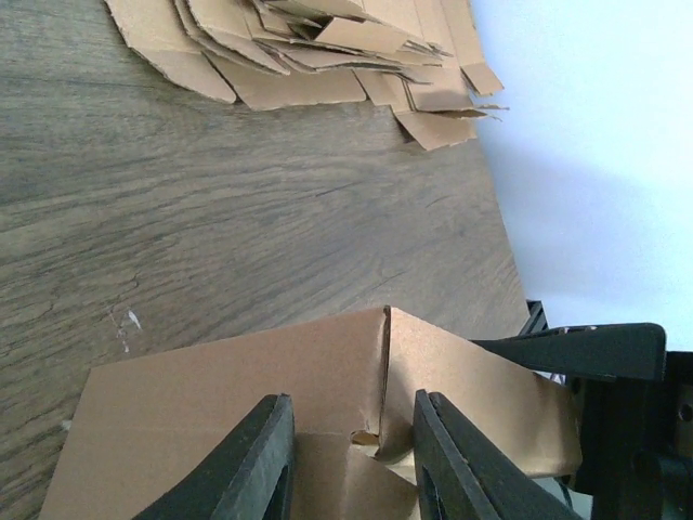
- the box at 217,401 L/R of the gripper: left
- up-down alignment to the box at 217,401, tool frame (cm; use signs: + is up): -2.2
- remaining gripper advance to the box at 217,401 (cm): 2.9
